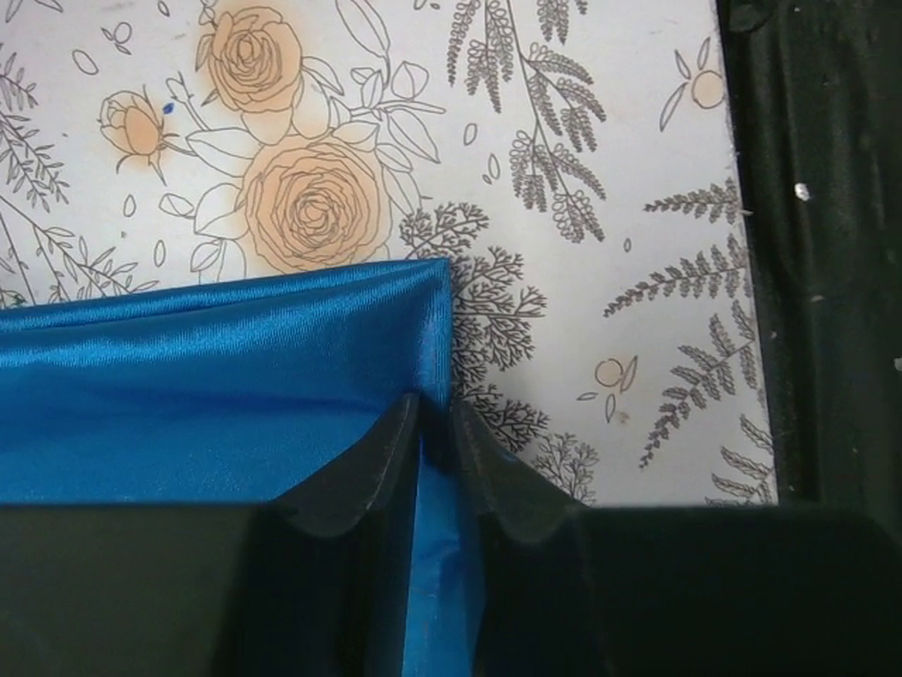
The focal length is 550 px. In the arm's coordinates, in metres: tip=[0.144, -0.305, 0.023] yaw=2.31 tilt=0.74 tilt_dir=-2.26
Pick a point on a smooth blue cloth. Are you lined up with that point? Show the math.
Smooth blue cloth: at (217, 391)
Where the gripper would land, going straight down: (434, 410)
Gap right in the image ≈ -0.058 m
Gap up in the image ≈ 0.005 m
Image right, in the arm's axes = (cos(yaw), sin(yaw)) = (cos(2.31), sin(2.31)) = (-0.674, 0.739)
Image up, in the arm's axes = (-sin(yaw), cos(yaw)) = (-0.739, -0.674)
Move = gap right × image right + gap up × image up = -0.058 × (-0.674, 0.739) + 0.005 × (-0.739, -0.674) = (0.035, -0.046) m
Goal = tip + move = (0.144, -0.305) + (0.035, -0.046) = (0.179, -0.351) m
Length of the move = √(0.035² + (-0.046)²) = 0.058 m
Lined up (within 0.02 m)? 0.058 ≥ 0.02, so no
